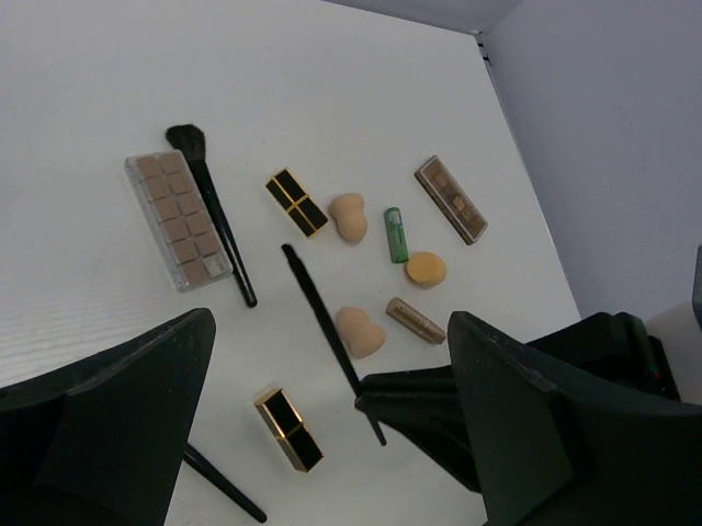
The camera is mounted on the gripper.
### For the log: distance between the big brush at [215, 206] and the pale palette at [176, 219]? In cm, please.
It's about 4.1 centimeters.

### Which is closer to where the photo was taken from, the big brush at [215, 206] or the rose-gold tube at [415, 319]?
The big brush is closer.

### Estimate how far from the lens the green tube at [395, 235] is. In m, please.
0.513 meters, roughly.

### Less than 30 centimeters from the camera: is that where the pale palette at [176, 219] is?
no

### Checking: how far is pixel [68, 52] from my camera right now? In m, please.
That's 0.383 meters.

